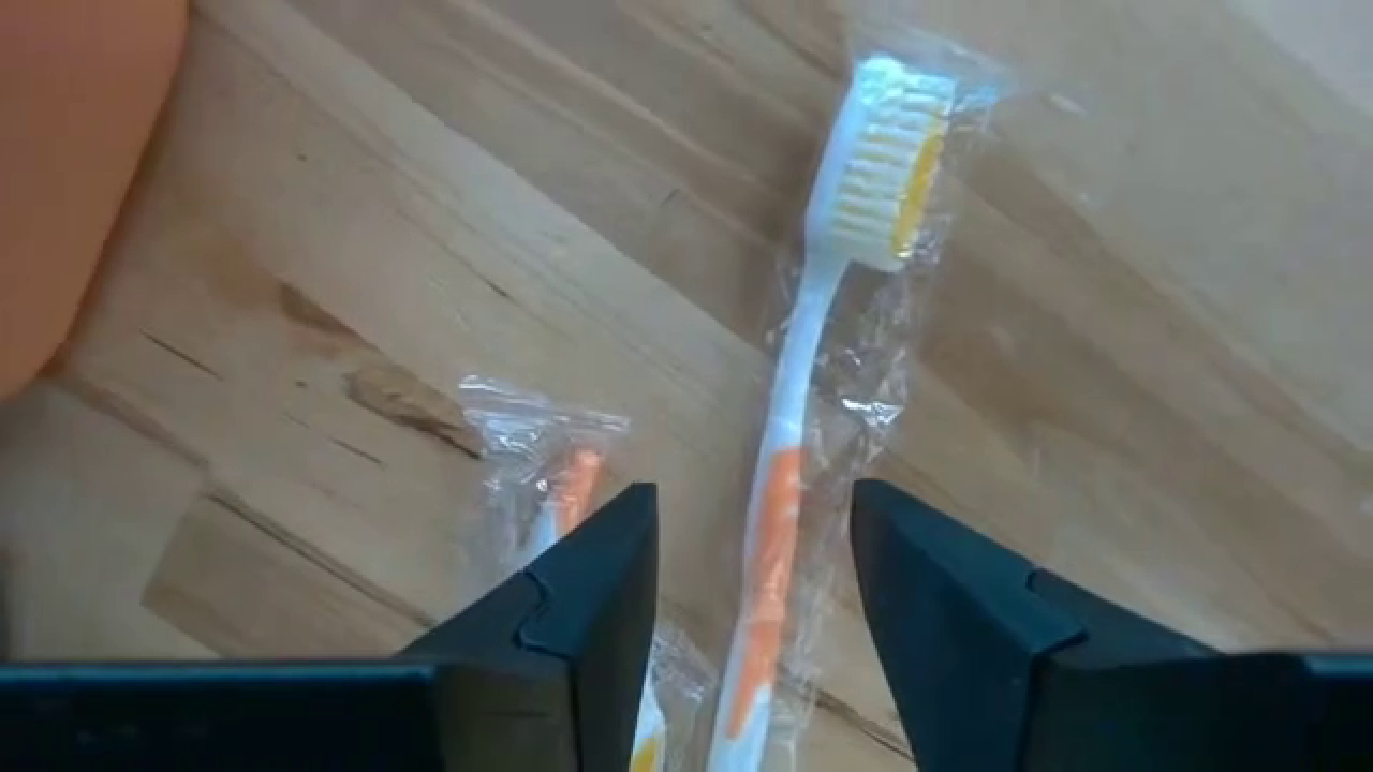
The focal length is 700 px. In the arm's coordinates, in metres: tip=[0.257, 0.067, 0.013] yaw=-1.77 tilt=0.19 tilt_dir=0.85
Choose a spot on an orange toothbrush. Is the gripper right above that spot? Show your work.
Orange toothbrush: pixel (775, 515)
Going straight down, the gripper lands at: (777, 455)
Error right in the image ~ 0.000 m
Error up in the image ~ -0.012 m
Image right, in the arm's axes = (cos(yaw), sin(yaw)) = (cos(-1.77), sin(-1.77)) = (-0.198, -0.980)
Image up, in the arm's axes = (-sin(yaw), cos(yaw)) = (0.980, -0.198)
Move = error right * image right + error up * image up = 0.000 * (-0.198, -0.980) + (-0.012) * (0.980, -0.198) = (-0.012, 0.002) m
Target = tip + move = (0.257, 0.067) + (-0.012, 0.002) = (0.245, 0.069) m
Length of the move = sqrt((-0.012)**2 + 0.002**2) = 0.012 m
Lined up (within 0.02 m)? 0.012 < 0.02, so yes
